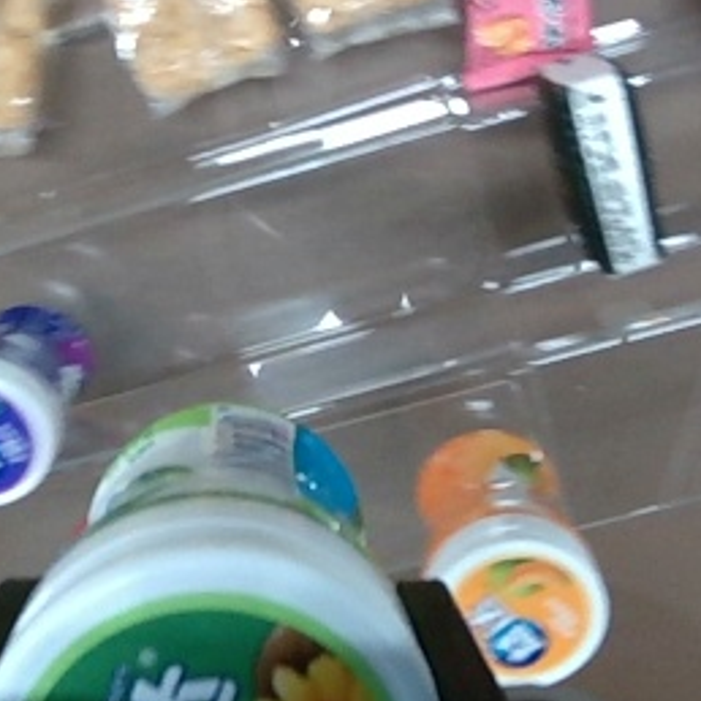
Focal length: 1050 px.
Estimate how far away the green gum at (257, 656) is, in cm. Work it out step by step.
Real size ≈ 4.8 cm
Edge pixels: (1, 656), (422, 656)
Size in pixels = 422 - 1 = 421 px
Distance from the camera = focal length × real size / size in pixels = 1050 × 4.8 / 421 = 12.0 cm
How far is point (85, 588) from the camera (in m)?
0.118
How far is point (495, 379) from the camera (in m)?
0.545
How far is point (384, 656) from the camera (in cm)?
11.8
